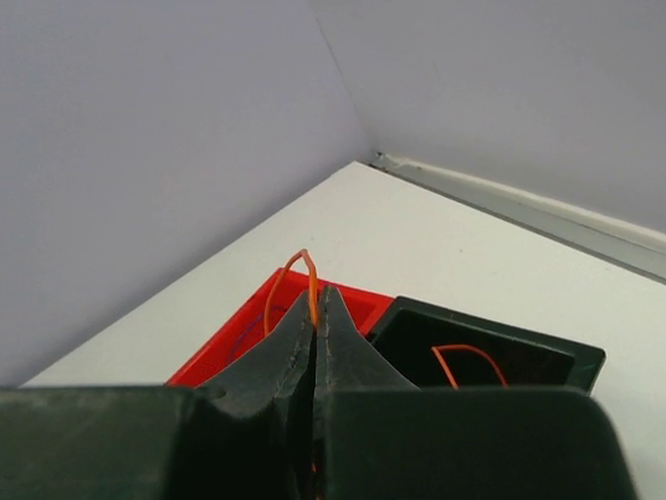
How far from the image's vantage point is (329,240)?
1.812 feet

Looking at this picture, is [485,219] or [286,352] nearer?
[286,352]

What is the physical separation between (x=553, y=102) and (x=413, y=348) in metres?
0.222

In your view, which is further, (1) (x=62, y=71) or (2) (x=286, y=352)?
(1) (x=62, y=71)

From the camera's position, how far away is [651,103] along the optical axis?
0.978ft

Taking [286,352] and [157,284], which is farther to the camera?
[157,284]

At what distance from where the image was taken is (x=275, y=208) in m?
0.695

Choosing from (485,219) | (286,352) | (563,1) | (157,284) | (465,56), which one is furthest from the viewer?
(157,284)

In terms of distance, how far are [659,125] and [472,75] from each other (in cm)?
17.0

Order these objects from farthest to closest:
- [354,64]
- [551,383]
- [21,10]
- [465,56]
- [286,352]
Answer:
1. [354,64]
2. [21,10]
3. [465,56]
4. [551,383]
5. [286,352]

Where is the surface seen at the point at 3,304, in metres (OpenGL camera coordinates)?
(-0.397, -0.065, -0.590)

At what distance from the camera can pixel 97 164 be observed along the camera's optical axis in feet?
1.906

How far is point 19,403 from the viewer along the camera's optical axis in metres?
0.034

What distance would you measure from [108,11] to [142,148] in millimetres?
154

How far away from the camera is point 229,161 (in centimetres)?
64.6

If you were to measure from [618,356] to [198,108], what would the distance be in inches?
20.50

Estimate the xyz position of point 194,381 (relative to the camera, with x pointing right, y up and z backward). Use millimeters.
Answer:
(-95, -90, -338)

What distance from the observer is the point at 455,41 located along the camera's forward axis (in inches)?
16.56

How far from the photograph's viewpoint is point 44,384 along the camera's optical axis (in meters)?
0.578

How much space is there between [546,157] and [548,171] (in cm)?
1.4

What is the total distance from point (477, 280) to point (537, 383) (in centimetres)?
17.1

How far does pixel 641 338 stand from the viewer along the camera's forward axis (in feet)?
0.959

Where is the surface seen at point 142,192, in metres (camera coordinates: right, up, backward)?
(-0.238, 0.072, -0.612)
